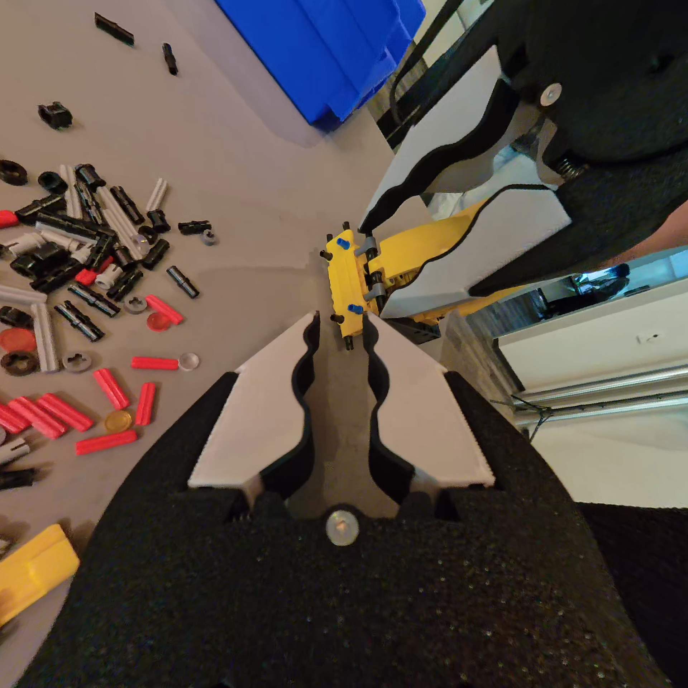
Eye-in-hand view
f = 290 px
I need to know: is pixel (316, 138) nearer the camera than pixel (512, 266) is? (yes/no)
=> No
I need to know: is pixel (489, 500) nearer the camera than pixel (78, 204) is? (yes/no)
=> Yes
I need to know: is pixel (79, 405) nearer the camera than pixel (458, 272) is? (yes/no)
=> Yes
How far away from the viewer does pixel (141, 419) sit?
=> 0.106 m
